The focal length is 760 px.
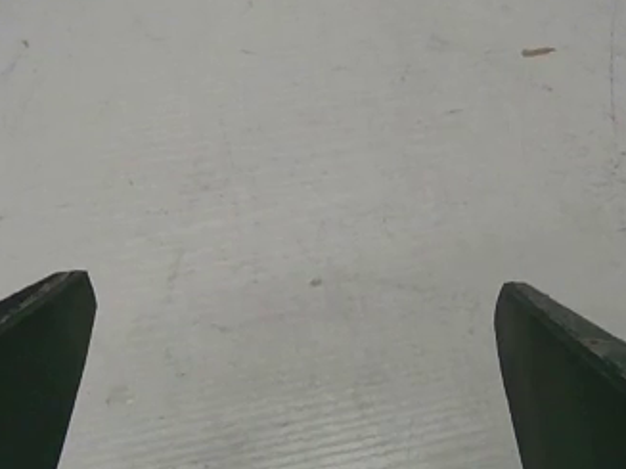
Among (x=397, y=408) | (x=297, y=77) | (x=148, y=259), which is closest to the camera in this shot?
(x=397, y=408)

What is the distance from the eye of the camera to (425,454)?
22.1 centimetres

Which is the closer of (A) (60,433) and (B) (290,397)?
(A) (60,433)

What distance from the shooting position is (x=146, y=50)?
0.963 feet

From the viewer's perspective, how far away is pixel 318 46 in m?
0.288

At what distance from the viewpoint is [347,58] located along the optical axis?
0.285m

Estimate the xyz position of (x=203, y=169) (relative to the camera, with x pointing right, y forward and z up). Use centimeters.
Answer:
(-3.9, 26.8, 2.3)

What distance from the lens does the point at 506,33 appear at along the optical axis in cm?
28.5

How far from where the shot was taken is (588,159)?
0.259 meters

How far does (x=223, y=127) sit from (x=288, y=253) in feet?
0.187

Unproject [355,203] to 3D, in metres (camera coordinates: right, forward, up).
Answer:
(0.014, 0.258, 0.011)

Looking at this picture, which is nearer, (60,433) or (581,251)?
(60,433)

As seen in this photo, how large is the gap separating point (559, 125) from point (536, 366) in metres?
0.162

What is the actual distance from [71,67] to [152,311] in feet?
0.359

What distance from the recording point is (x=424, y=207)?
10.05 inches

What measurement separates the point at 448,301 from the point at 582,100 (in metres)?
0.093

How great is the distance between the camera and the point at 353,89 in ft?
0.915

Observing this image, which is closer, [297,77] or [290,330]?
[290,330]

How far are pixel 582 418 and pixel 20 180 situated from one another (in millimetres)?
225

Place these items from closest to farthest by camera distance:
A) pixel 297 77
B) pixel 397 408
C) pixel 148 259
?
pixel 397 408 < pixel 148 259 < pixel 297 77

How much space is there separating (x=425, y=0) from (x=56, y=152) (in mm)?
153

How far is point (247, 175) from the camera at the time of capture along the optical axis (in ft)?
0.872

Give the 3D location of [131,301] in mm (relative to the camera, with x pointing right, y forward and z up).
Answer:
(-60, 248, -22)
